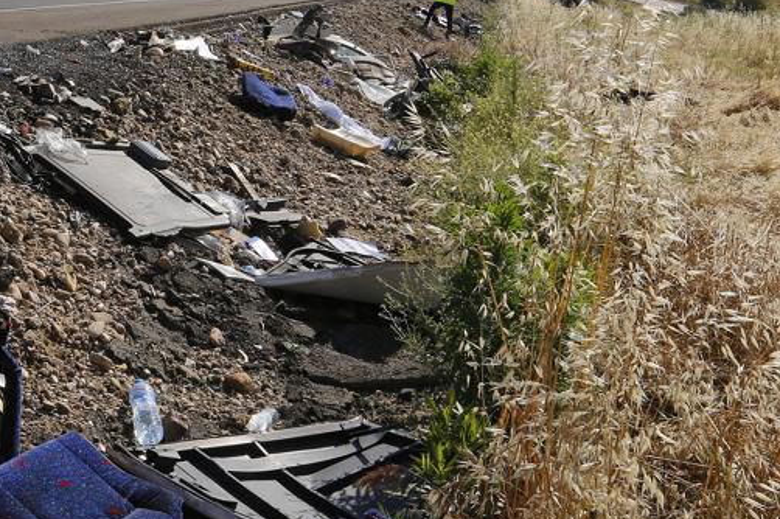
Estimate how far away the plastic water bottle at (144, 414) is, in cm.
493.4
